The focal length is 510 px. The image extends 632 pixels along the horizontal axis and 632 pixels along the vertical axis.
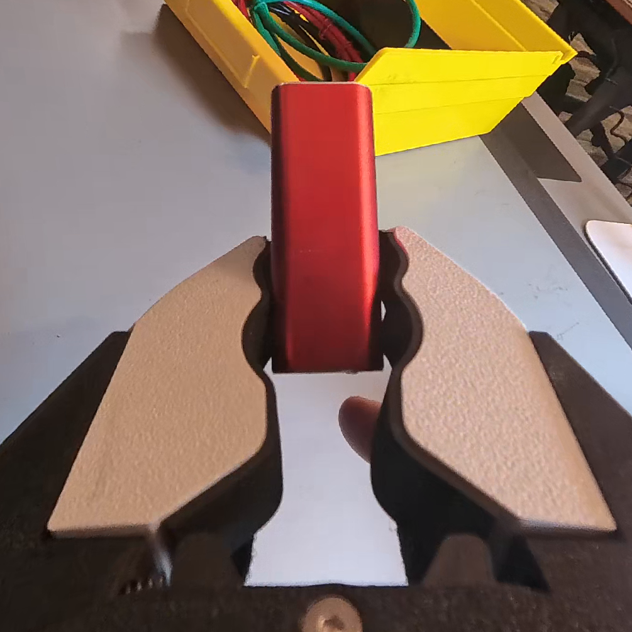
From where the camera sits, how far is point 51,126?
264 mm

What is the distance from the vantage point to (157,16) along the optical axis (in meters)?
0.358

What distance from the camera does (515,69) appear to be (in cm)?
37.5

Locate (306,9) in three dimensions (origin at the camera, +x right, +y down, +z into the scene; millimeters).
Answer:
(-7, -259, 402)

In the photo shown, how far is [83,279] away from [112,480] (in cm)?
17.8

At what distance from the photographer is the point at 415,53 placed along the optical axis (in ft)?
0.877

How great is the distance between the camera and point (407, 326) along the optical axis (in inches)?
3.81

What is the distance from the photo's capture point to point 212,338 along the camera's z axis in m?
0.093

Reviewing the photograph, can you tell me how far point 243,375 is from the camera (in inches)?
3.38

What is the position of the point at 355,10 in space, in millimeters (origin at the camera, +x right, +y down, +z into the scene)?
(34, -261, 404)

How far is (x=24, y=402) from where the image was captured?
7.59 inches

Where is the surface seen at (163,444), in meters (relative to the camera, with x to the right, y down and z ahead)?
(-0.022, 0.018, 0.075)

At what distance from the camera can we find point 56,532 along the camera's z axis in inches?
2.58
